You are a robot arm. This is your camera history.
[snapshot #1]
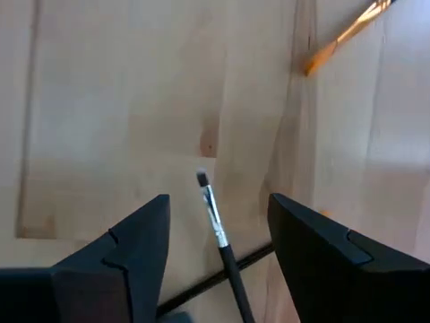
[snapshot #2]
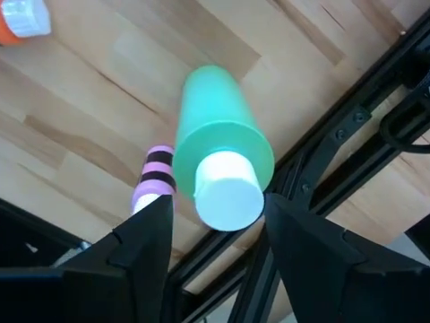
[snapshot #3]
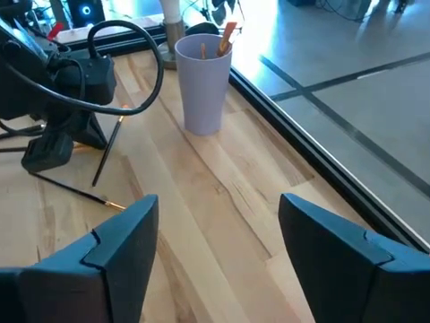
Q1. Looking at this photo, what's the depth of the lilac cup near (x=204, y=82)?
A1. That's 37.7 centimeters.

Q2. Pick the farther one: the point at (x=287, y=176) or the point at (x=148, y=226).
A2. the point at (x=287, y=176)

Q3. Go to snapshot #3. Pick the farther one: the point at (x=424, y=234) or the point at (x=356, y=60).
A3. The point at (x=356, y=60) is the more distant one.

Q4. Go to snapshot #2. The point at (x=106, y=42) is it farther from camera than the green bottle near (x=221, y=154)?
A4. yes

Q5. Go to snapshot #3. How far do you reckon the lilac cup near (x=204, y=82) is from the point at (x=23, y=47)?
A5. Close to 20.8 centimeters.

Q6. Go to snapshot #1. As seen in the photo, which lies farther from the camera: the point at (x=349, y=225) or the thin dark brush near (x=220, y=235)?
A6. The point at (x=349, y=225) is the farther one.

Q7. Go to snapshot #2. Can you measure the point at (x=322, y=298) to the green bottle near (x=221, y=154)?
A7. That's roughly 6.9 centimeters.

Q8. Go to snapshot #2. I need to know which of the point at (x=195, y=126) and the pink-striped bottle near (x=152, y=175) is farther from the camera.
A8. It would be the pink-striped bottle near (x=152, y=175).

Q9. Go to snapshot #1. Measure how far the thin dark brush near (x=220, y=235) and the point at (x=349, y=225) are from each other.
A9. Looks like 7.8 centimeters.

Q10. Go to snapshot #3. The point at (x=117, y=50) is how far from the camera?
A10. 61.4 centimeters.

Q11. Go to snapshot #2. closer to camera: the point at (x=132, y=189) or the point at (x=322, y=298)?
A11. The point at (x=322, y=298), I think.

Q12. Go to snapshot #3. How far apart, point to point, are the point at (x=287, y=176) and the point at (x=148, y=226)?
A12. Estimated: 33.4 centimeters.

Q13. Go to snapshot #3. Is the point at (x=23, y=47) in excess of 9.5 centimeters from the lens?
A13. yes

